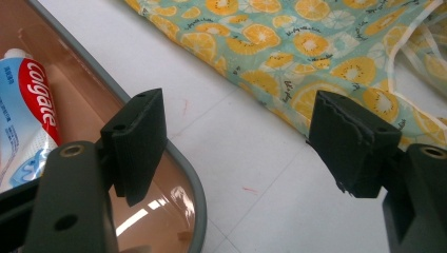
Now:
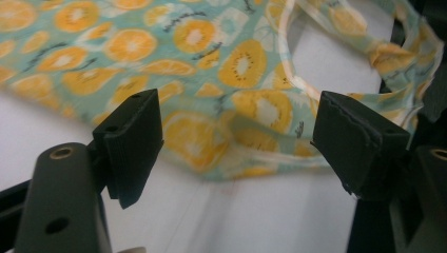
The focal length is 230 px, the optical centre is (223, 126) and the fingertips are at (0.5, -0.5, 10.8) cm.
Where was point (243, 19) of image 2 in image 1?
[353, 42]
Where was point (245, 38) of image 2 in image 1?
[357, 55]
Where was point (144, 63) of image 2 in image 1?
[278, 50]
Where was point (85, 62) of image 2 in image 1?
[232, 36]
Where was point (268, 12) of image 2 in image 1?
[385, 40]
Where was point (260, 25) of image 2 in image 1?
[376, 48]
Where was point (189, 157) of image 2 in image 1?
[309, 120]
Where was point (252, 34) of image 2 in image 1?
[366, 53]
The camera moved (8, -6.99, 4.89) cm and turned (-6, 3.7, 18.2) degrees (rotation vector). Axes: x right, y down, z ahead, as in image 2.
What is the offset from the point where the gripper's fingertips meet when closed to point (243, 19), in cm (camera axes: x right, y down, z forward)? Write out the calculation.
Same point in image 1: (353, 42)
Lens distortion: small
With the camera's turn undone = (353, 42) rotated by (6, -3.7, -18.2) degrees = (304, -19)
Disparity in x = 304 - 243 = 61 px
Pixels from centre = 304 - 223 = 81 px
Depth = (focal length * move right - pixels from centre * move ahead) / disparity = (230 * 8 - 81 * 4.89) / 61 = (1840 - 396.09) / 61 = 1443.91 / 61 = 23.7 cm
Right of the camera = (x - centre x) * depth / focal length = (243 - 223) * 23.7 / 230 = 2.1 cm
Down from the camera = (y - centre y) * depth / focal length = (19 - 126) * 23.7 / 230 = -11.0 cm
From the fingertips = (right, down, depth) - fingertips = (2.1, -11.0, 23.7) - (0.5, -0.5, 10.8) = (1.6, -10.5, 12.9) cm
Between the fingers? no
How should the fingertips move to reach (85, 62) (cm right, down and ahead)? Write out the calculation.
Same point in image 1: (232, 36)
Lens distortion: small
With the camera's turn undone = (232, 36) rotated by (6, -3.7, -18.2) degrees = (183, 11)
Disparity in x = 183 - 85 = 98 px
Pixels from centre = 183 - 223 = -40 px
Depth = (focal length * move right - pixels from centre * move ahead) / disparity = (230 * 8 - (-40) * 4.89) / 98 = (1840 - (-195.6)) / 98 = 2035.6 / 98 = 20.8 cm
Right of the camera ~ -12.6 cm
Down from the camera ~ -5.9 cm
From the fingertips = (right, down, depth) - fingertips = (-12.6, -5.9, 20.8) - (0.5, -0.5, 10.8) = (-13.1, -5.4, 10.0) cm
Between the fingers? no
